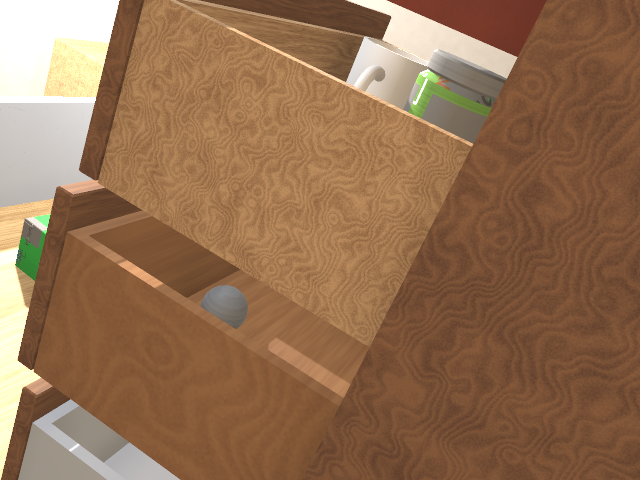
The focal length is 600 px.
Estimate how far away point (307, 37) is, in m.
0.433
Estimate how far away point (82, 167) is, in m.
0.318
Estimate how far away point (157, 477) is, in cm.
50.7
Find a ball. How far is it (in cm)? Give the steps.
Position in the image: (226, 305)
Endpoints: (209, 292), (246, 315)
Apparent size = √((246 - 209)² + (315 - 292)²) = 44 px
Physical size ≈ 3.4 cm
Distance = focal length × physical size / apparent size = 600 × 3.4 / 44 = 46.4 cm
